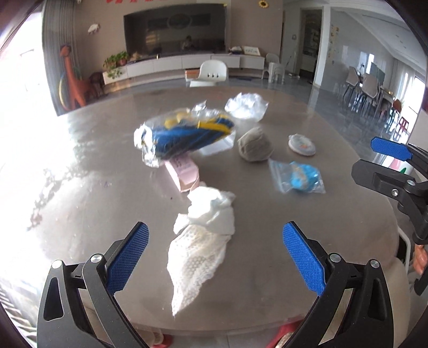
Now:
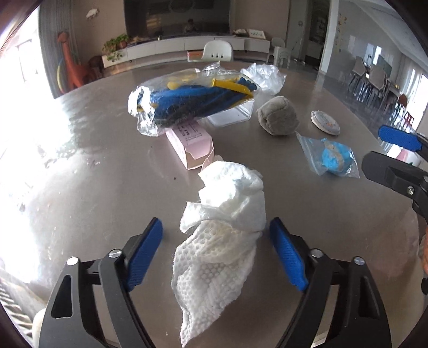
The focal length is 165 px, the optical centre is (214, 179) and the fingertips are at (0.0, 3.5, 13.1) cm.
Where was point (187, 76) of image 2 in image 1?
[180, 116]
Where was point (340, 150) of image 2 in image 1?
[306, 171]
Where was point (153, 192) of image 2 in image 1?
[155, 208]
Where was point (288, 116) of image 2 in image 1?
[262, 145]
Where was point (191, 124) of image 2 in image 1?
[183, 157]
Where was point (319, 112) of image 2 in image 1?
[296, 135]
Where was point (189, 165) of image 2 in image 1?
[181, 188]
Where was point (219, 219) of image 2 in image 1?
[198, 224]
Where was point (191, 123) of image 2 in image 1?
[183, 156]
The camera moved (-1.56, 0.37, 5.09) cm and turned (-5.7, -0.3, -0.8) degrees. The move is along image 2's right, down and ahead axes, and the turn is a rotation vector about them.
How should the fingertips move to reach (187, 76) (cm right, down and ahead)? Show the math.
In image 1: (180, 116)
Lens distortion: too large to triangulate
Estimated depth ≈ 15.2 cm
Right of the camera ≈ -2.9 cm
Down from the camera ≈ -11.2 cm
Offset = (right, down, depth) - fingertips = (-2.9, -11.2, 15.2) - (0.0, 3.5, 13.1) = (-2.9, -14.7, 2.1) cm
Is that point where the fingertips would close? no
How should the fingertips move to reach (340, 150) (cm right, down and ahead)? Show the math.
In image 1: (306, 171)
Lens distortion: too large to triangulate
Estimated depth ≈ 13.9 cm
Right of the camera ≈ 13.9 cm
Down from the camera ≈ -3.2 cm
Offset = (right, down, depth) - fingertips = (13.9, -3.2, 13.9) - (0.0, 3.5, 13.1) = (13.9, -6.7, 0.8) cm
Is that point where the fingertips would close? no
